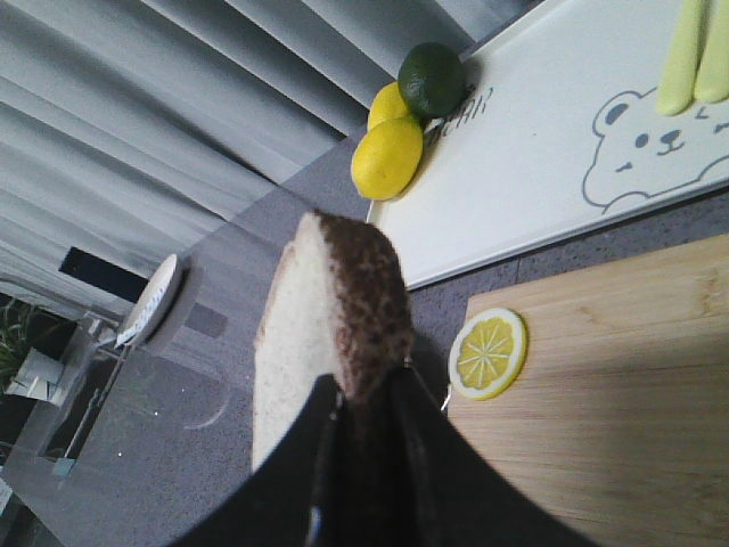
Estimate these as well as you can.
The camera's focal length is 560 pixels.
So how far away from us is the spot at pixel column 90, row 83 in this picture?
34 inches
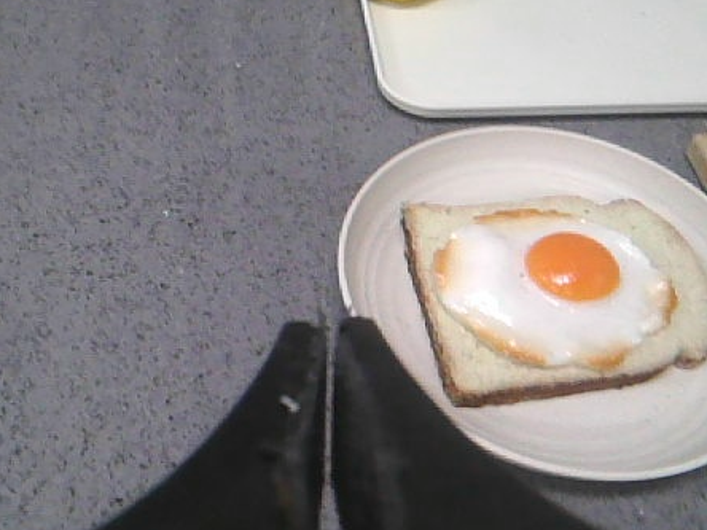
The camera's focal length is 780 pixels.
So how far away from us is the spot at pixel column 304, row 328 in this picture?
5 inches
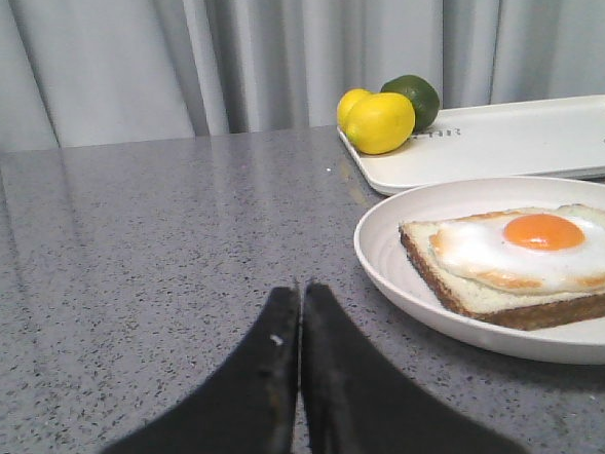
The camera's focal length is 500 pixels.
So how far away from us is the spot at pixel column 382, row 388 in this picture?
3 inches
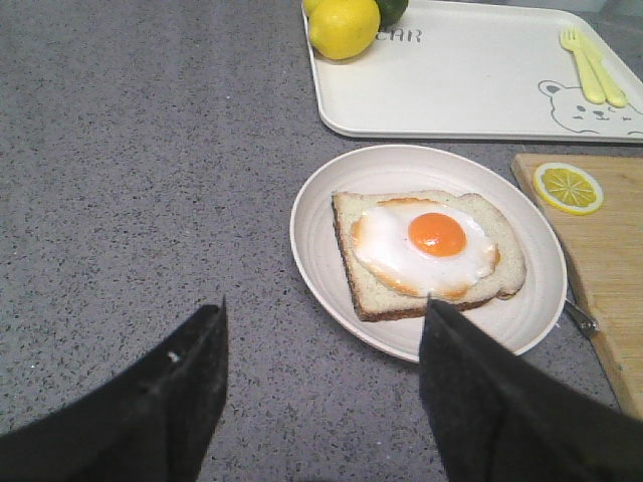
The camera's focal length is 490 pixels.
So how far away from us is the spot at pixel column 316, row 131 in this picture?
18 inches
